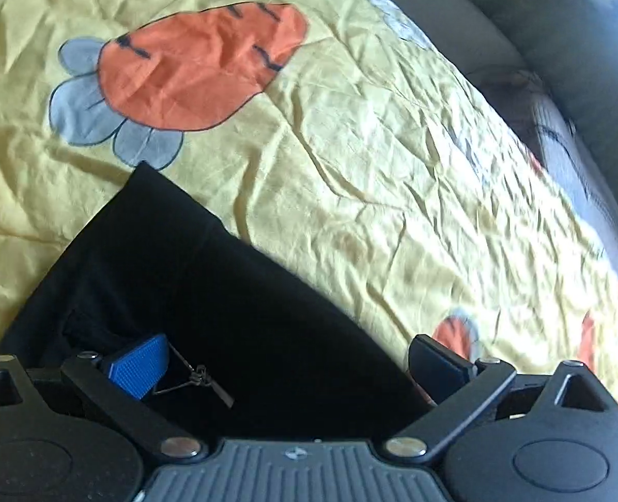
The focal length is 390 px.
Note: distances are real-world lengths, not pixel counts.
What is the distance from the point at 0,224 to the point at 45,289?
0.038m

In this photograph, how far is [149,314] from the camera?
0.158 m

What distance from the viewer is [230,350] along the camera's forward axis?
0.168 meters

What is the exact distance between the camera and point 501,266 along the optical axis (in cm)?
34.8

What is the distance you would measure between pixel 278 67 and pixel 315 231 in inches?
4.99

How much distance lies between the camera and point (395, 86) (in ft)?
1.144

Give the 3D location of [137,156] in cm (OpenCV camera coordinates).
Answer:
(-8.6, -4.7, 17.7)

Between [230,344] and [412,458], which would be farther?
[230,344]

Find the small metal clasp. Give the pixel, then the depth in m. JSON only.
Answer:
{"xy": [196, 382], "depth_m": 0.161}

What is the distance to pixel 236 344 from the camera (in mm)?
169

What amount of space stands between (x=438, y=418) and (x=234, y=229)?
149 mm

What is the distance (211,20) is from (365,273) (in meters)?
0.207

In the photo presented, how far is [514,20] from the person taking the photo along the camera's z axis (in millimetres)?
900

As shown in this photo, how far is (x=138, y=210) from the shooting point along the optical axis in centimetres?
16.4

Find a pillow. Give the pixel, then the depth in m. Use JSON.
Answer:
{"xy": [557, 120], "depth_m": 0.886}

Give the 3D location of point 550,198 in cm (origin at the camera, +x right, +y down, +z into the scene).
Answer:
(38.3, -8.1, 52.0)

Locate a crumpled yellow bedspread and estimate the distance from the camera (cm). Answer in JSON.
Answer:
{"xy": [351, 132], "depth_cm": 28.0}

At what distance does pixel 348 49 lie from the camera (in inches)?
12.75

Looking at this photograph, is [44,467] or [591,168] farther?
[591,168]

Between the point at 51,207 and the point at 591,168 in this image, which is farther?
the point at 591,168
